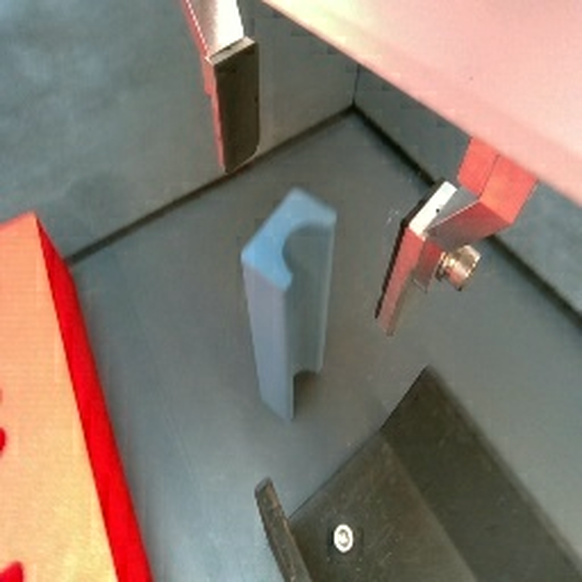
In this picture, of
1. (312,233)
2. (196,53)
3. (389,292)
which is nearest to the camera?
(389,292)

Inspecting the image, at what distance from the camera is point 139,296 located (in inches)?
10.33

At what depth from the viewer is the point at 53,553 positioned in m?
0.14

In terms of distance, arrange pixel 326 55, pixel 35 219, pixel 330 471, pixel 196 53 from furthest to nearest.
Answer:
pixel 326 55 > pixel 196 53 > pixel 35 219 > pixel 330 471

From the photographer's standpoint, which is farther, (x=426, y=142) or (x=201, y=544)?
(x=426, y=142)

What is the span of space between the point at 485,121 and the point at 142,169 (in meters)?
0.27

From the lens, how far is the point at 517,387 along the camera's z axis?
221 mm

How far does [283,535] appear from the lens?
0.13 metres

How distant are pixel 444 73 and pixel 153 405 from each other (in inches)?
8.24

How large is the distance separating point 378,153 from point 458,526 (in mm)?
242

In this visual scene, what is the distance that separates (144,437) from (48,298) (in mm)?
81

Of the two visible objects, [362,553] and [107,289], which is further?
[107,289]

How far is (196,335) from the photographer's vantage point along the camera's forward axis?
0.25 meters

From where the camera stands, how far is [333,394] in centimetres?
22.3

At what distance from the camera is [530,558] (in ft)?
0.51

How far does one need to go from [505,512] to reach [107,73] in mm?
330

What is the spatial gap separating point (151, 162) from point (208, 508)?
0.20 m

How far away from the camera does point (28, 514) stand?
14.8cm

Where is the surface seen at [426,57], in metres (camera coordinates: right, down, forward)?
(0.028, -0.035, 0.070)

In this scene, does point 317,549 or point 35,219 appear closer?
point 317,549

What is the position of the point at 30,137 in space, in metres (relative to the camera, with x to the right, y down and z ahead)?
(-0.184, -0.085, 0.256)

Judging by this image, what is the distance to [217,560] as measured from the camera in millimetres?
183

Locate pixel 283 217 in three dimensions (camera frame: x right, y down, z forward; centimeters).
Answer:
(-0.1, -2.5, 15.3)
